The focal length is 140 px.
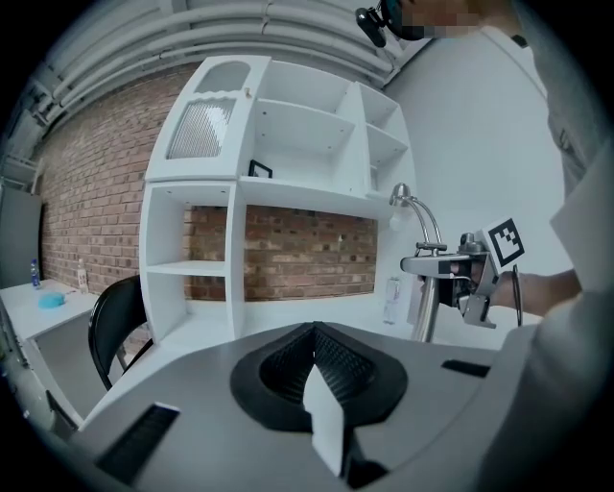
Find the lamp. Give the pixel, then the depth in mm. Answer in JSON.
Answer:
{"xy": [429, 301], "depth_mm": 180}

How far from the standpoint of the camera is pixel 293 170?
62.8 centimetres

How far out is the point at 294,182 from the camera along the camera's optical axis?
39.6cm

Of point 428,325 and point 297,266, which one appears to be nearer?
point 428,325

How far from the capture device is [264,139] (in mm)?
561

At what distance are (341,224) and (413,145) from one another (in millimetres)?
833

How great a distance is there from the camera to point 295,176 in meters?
0.633

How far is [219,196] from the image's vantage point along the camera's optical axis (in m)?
0.416

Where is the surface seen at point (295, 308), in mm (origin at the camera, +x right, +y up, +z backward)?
(-63, -283, -637)

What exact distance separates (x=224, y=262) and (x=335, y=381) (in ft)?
1.933

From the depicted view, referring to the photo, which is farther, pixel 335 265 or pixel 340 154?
pixel 335 265

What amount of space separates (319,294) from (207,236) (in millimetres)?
625

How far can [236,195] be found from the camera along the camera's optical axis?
0.366m

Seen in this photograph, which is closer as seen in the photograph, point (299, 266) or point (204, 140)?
point (204, 140)

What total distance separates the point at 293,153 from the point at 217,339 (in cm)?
83.0

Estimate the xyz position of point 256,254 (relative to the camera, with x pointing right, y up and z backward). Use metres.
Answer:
(-0.242, -0.031, -0.653)

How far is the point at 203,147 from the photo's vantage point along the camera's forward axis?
1.011 feet

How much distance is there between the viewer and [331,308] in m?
0.685
